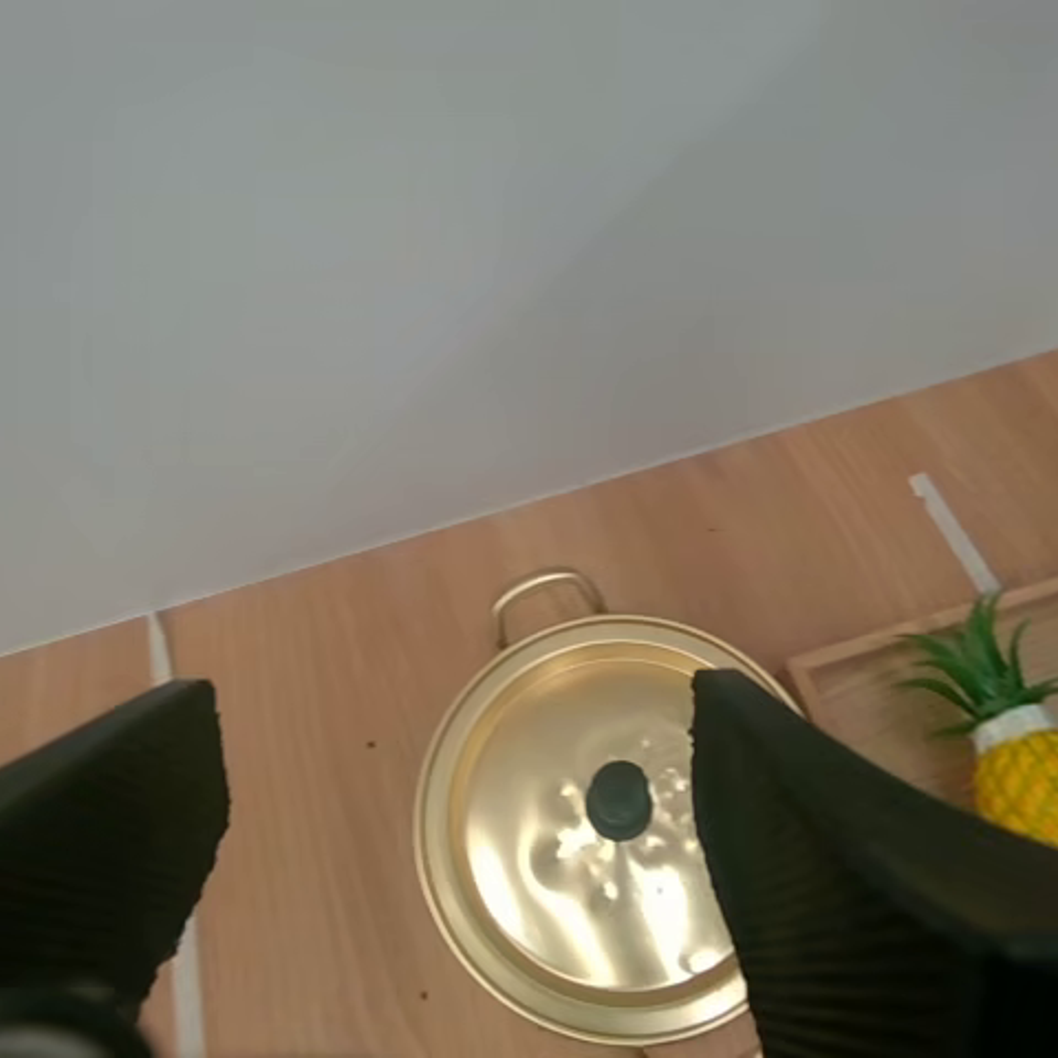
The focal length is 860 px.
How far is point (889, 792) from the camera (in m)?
0.08
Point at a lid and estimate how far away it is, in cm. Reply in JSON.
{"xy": [565, 880], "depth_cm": 33.9}
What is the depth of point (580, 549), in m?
0.50
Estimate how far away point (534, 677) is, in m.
0.39
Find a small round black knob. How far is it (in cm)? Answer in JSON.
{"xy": [618, 794], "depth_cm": 32.8}
